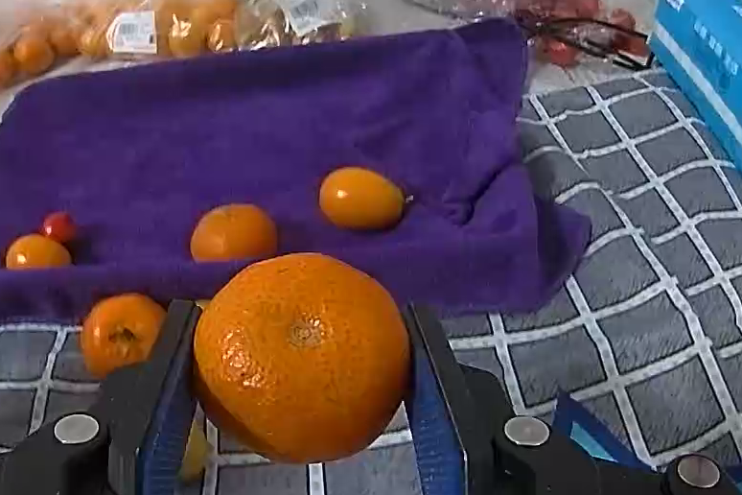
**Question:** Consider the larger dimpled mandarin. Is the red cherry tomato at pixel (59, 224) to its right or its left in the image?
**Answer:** Left

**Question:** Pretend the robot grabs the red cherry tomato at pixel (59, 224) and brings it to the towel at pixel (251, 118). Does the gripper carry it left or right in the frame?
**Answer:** Right

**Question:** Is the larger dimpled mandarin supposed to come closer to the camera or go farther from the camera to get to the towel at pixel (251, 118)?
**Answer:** Farther

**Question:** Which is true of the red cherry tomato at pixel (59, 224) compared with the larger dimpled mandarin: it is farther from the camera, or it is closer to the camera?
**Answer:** Farther

